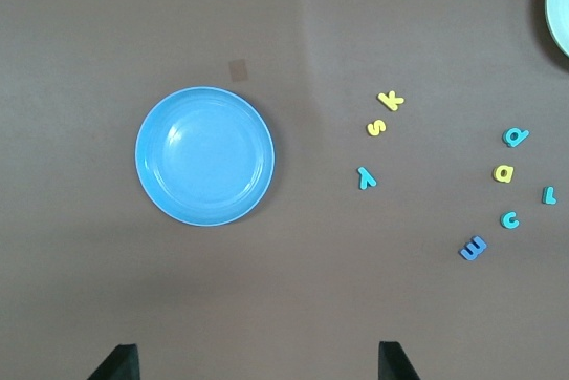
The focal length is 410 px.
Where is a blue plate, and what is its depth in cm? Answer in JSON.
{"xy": [204, 145], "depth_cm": 59.2}
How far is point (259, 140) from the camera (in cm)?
58.8
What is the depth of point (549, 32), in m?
0.576
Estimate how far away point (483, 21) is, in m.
0.574
